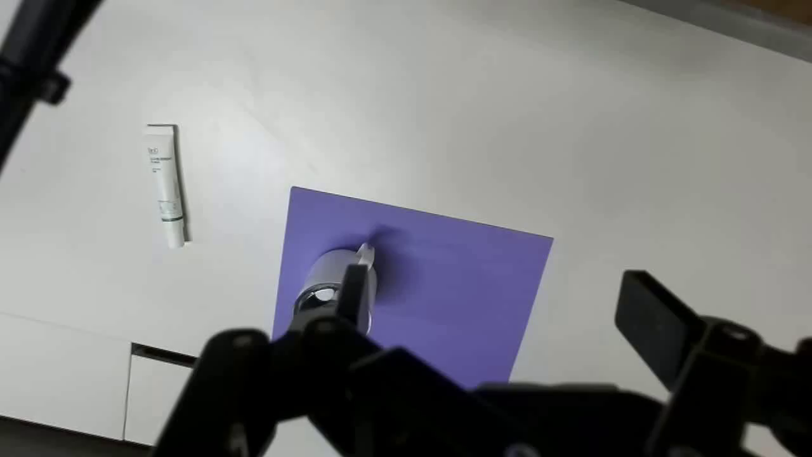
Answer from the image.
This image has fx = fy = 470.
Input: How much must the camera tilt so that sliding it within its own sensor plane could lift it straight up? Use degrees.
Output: Roughly 70°.
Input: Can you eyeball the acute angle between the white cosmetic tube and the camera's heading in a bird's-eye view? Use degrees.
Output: Roughly 0°.
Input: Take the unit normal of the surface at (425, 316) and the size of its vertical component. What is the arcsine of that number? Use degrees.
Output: Roughly 90°.
